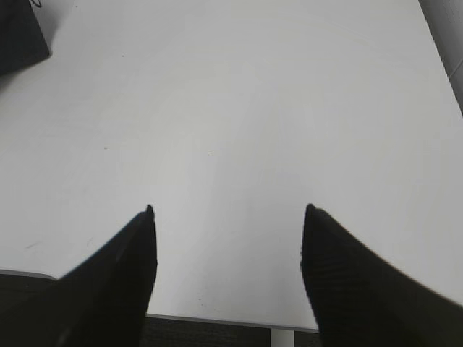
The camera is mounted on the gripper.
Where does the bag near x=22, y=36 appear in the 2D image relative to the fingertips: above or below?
above
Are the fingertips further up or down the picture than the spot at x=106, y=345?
up
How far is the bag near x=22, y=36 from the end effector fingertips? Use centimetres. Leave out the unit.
43.7
